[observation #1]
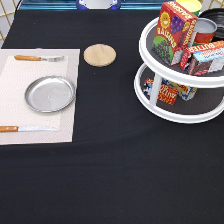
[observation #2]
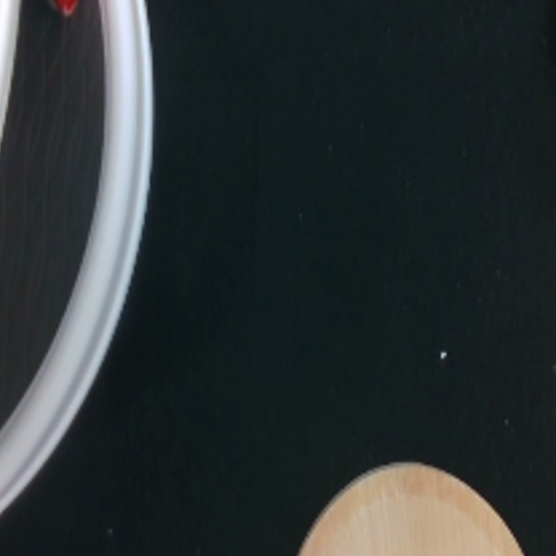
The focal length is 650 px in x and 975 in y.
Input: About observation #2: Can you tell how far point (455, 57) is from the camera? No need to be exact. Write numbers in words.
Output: thirty-two centimetres
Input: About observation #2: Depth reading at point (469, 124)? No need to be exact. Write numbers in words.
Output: thirty-two centimetres
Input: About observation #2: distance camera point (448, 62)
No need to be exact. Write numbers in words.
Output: thirty-two centimetres
